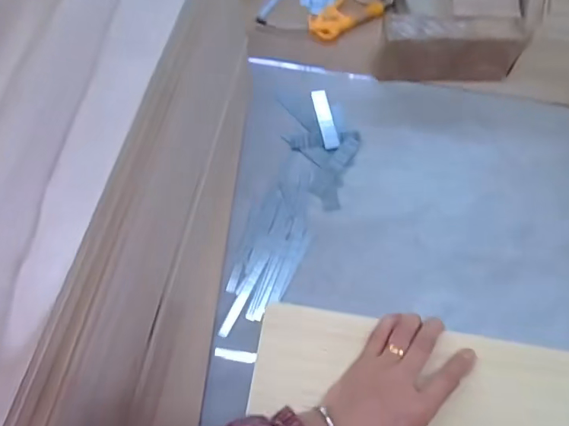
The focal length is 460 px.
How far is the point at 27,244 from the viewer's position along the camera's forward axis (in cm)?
31.5

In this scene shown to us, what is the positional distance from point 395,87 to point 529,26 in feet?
0.68

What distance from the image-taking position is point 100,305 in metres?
0.36

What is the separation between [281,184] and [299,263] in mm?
123

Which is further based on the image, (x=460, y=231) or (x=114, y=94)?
(x=460, y=231)

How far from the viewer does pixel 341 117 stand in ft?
2.39

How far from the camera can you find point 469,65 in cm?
71.5

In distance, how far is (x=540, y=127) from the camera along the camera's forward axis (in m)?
0.71

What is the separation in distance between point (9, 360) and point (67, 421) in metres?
0.09

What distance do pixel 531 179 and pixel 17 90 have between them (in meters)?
0.65

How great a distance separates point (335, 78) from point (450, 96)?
19.0 centimetres

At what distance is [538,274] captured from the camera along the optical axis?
614 millimetres

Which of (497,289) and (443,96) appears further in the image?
(443,96)

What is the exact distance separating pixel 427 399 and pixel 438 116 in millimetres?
484

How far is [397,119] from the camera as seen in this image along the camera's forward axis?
2.362 ft

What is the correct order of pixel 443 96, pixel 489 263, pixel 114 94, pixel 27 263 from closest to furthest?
pixel 27 263 → pixel 114 94 → pixel 489 263 → pixel 443 96

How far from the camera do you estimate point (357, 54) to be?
782mm

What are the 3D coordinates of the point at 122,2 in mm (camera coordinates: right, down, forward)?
(-140, -181, 393)

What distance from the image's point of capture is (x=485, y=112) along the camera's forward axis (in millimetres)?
731

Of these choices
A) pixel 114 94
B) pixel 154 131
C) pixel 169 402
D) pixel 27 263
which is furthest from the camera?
pixel 169 402

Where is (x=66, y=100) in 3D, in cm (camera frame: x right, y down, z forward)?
(-17.1, -8.9, 35.8)

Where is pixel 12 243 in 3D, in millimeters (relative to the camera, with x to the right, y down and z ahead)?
(-188, 21, 316)

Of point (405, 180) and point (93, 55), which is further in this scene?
point (405, 180)
